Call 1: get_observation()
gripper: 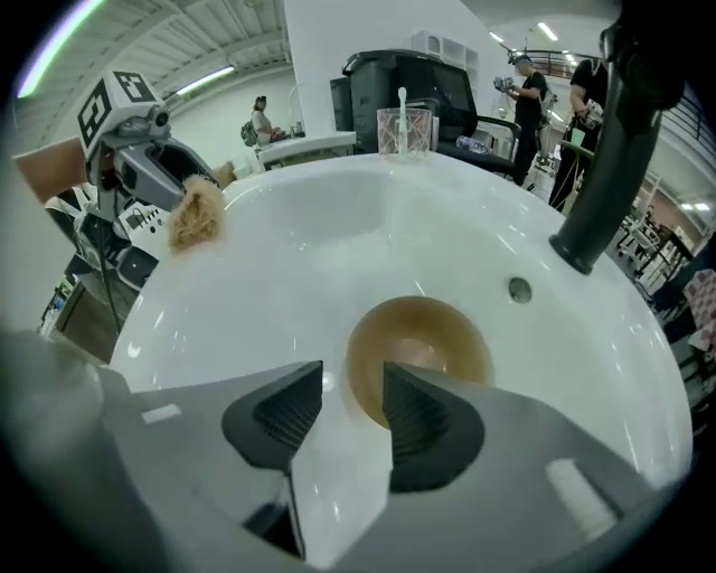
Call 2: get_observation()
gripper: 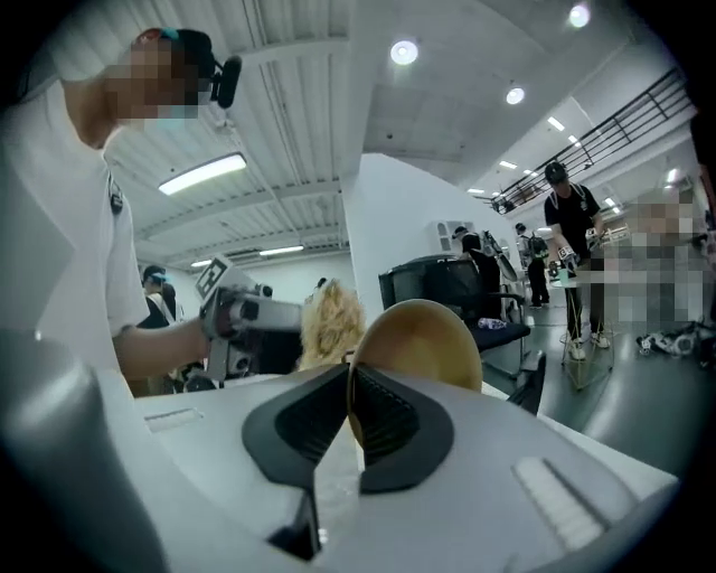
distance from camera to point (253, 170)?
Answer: 1.849 meters
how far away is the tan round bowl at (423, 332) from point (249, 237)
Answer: 4.679 meters
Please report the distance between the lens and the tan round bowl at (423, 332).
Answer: 0.133 meters
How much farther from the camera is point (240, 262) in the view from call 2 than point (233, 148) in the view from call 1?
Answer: 1.593 meters
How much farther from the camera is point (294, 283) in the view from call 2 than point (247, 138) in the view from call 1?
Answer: 3.045 meters
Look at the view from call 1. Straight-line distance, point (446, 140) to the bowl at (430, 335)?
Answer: 1.214 meters
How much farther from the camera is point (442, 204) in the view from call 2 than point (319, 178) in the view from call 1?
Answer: 2.588 meters
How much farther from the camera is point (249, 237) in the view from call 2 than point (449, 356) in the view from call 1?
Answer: 3.662 meters
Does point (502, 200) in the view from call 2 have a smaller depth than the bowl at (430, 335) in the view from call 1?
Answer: no
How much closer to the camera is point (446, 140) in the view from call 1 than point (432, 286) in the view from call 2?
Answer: 0.539 meters
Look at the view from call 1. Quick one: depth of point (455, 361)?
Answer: 0.119 meters
